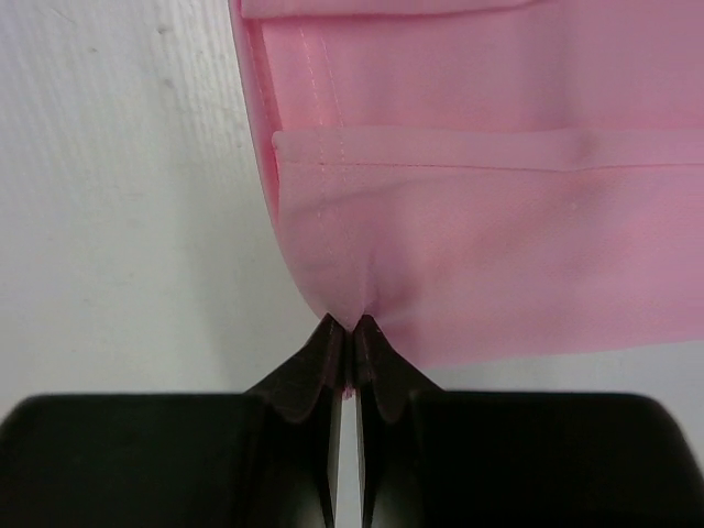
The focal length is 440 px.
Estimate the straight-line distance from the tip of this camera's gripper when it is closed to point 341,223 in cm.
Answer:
3.8

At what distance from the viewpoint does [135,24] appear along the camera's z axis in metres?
0.14

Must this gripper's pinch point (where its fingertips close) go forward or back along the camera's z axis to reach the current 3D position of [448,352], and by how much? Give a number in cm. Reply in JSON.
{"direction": "forward", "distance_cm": 2.9}

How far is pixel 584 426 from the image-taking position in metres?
0.03

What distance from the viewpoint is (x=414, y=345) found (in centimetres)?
17.5

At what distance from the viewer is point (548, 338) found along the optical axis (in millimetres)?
177

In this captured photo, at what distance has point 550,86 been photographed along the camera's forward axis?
148mm

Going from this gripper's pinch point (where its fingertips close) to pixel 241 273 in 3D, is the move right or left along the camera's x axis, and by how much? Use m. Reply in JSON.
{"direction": "left", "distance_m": 0.042}

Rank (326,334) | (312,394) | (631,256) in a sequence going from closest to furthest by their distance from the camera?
(312,394)
(326,334)
(631,256)

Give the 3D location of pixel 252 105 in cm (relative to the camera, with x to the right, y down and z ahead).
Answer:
(-3.3, -5.5, 15.0)

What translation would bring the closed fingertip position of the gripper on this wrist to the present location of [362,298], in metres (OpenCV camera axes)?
(0.005, -0.007, 0.018)

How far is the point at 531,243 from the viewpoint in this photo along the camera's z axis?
16.2cm

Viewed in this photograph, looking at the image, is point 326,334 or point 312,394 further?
point 326,334

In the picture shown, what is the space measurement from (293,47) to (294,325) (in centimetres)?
10.4

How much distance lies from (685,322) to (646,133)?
82mm

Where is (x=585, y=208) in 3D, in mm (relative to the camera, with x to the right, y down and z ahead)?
(87, -20, 158)

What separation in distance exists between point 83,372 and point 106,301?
0.122 ft

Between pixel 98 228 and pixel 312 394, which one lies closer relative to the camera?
pixel 312 394

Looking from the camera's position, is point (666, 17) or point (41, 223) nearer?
point (666, 17)

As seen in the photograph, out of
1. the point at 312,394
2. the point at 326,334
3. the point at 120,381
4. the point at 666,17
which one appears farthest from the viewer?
the point at 120,381

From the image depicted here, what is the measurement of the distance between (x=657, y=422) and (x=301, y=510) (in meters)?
0.06

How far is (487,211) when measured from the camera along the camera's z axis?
0.16m

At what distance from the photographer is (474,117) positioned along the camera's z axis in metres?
0.15

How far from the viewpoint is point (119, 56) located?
148 millimetres

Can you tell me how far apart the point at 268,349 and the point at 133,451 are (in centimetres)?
15.5

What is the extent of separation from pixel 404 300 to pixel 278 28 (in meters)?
0.11

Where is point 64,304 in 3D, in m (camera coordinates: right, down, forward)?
(-0.117, 0.017, 0.177)
